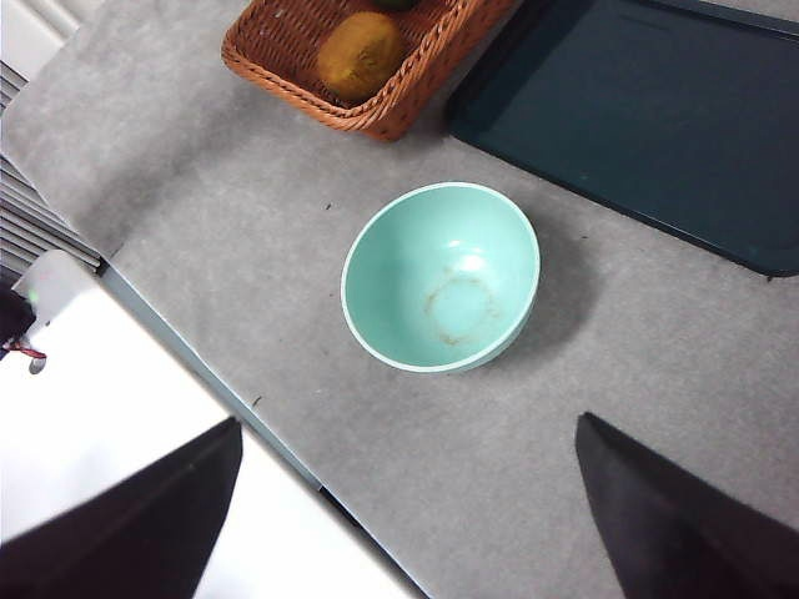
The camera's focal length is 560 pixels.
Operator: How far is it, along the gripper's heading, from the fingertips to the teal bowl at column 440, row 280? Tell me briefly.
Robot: 25.5 centimetres in the pointing direction.
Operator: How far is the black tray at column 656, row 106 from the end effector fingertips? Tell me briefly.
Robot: About 33.6 centimetres.
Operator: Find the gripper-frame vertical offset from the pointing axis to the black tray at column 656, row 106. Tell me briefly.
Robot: It's 5.5 centimetres up in the gripper's frame.
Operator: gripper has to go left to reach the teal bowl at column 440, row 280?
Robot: No
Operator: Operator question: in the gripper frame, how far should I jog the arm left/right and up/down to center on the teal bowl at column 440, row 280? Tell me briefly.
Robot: It's 2.0 centimetres right and 5.4 centimetres down.
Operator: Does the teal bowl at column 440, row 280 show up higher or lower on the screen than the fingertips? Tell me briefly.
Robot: In the image, the teal bowl at column 440, row 280 appears higher than the fingertips.
